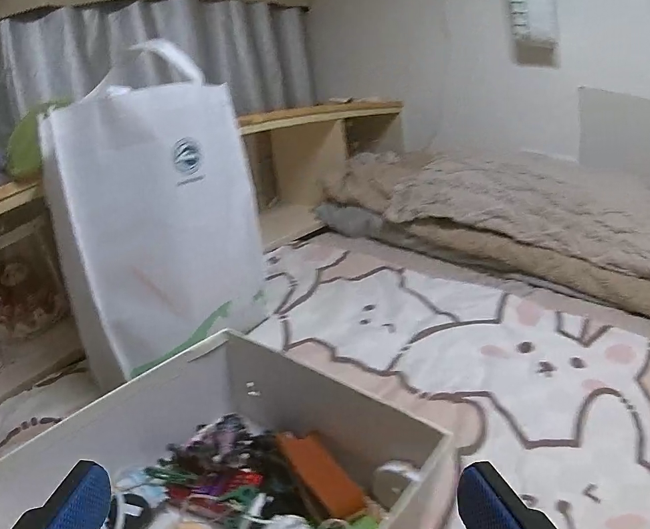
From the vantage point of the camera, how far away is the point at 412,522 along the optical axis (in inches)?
10.59

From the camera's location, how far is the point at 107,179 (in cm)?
39.3

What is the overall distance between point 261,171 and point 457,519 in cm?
105.5

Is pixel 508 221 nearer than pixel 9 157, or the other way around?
pixel 9 157

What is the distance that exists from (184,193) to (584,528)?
0.55m

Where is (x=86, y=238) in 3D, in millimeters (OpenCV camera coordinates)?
(-252, -37, 390)

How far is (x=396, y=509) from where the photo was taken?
0.22 m

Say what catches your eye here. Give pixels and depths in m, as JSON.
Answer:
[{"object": "white tote bag", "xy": [156, 233], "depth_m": 0.442}, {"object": "bedspread", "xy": [584, 353], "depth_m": 0.514}, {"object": "orange-brown pouch", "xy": [323, 475], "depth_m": 0.330}]

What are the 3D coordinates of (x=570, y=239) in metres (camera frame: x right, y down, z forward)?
(0.479, -0.071, 0.709)

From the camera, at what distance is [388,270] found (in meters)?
0.79

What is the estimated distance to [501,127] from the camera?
109.9 cm

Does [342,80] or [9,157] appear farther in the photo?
[342,80]

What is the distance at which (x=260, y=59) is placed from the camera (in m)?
1.17

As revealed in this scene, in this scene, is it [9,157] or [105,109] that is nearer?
[105,109]

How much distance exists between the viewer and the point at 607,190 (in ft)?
2.53

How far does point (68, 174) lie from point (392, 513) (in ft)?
1.40

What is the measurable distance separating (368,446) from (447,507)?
10.4 centimetres

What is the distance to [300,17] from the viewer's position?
127.7 cm
